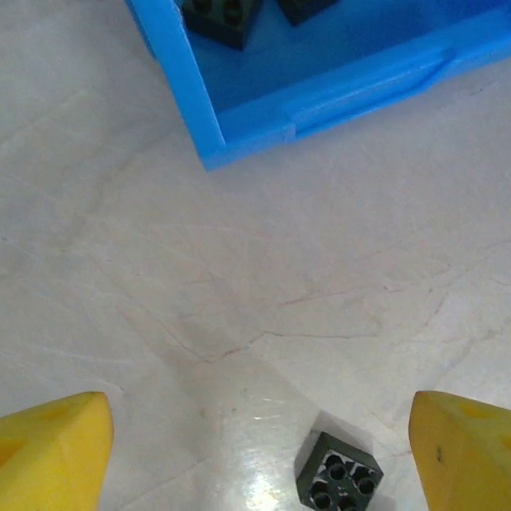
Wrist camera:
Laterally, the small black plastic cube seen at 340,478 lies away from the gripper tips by 4.0cm to the right.
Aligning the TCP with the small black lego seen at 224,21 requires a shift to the left.
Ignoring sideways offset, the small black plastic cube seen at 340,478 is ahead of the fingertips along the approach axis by 6.8cm.
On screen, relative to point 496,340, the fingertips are lower.
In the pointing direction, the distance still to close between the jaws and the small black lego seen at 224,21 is 15.9cm.
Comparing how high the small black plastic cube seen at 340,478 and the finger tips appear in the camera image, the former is lower.
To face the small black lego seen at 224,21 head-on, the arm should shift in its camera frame up.
